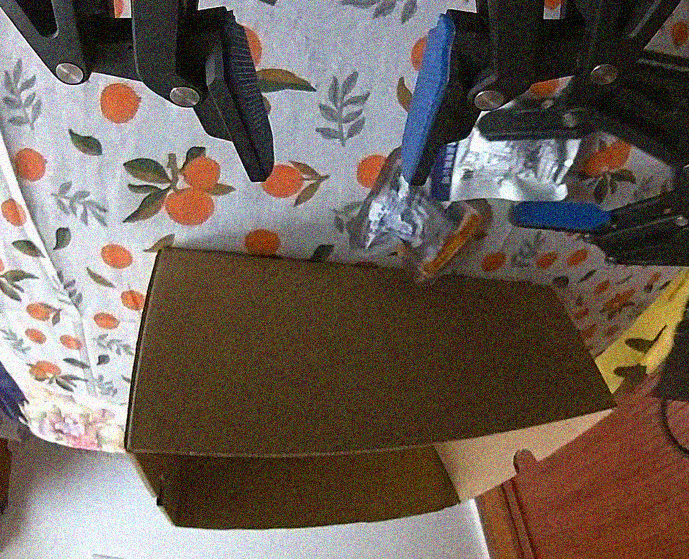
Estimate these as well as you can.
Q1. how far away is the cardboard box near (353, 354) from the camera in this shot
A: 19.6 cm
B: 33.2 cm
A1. A: 19.6 cm

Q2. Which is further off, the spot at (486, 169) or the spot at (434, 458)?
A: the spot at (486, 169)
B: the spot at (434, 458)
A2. B: the spot at (434, 458)

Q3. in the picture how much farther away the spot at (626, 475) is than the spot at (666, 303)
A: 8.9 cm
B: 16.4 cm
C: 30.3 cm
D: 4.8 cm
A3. B: 16.4 cm

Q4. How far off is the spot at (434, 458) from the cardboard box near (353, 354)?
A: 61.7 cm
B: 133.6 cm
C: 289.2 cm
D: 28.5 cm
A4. D: 28.5 cm

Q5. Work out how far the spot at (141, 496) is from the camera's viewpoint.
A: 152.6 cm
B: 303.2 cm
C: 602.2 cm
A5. A: 152.6 cm

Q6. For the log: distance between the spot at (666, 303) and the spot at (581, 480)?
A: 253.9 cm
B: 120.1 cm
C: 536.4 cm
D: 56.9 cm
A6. D: 56.9 cm

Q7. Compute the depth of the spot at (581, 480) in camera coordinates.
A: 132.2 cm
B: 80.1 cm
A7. B: 80.1 cm

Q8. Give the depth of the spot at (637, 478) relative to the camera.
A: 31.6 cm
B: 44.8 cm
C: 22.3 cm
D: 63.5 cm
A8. D: 63.5 cm

